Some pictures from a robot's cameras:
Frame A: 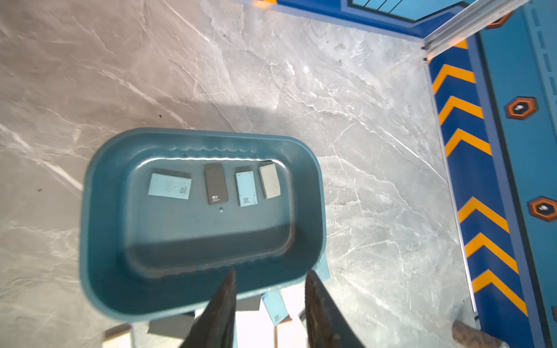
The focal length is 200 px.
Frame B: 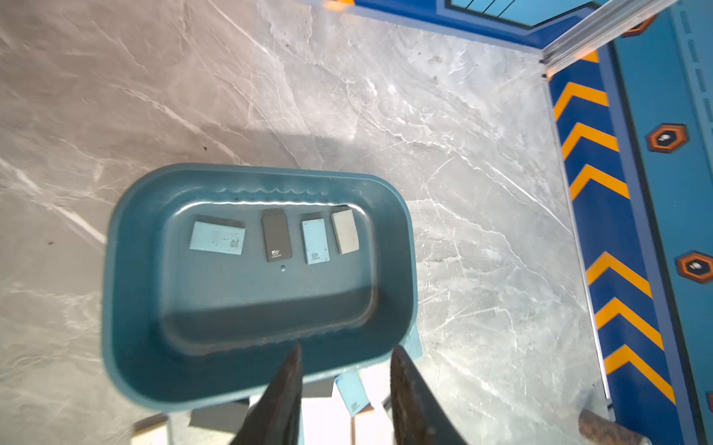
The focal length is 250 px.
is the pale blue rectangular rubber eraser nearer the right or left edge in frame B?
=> left
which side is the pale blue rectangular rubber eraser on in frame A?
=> left
